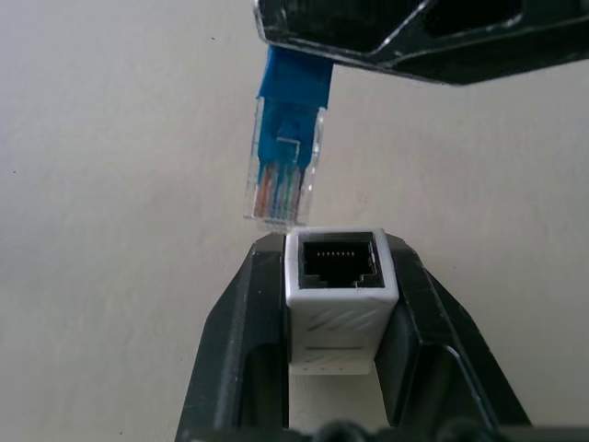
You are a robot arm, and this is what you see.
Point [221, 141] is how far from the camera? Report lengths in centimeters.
13.6 centimeters.

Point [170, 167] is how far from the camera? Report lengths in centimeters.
13.0 centimeters.

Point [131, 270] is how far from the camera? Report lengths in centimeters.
10.9 centimeters.

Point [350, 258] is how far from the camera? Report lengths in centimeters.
7.7 centimeters.

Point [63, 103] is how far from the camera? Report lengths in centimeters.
14.5 centimeters.

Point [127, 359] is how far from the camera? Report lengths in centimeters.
9.5 centimeters.

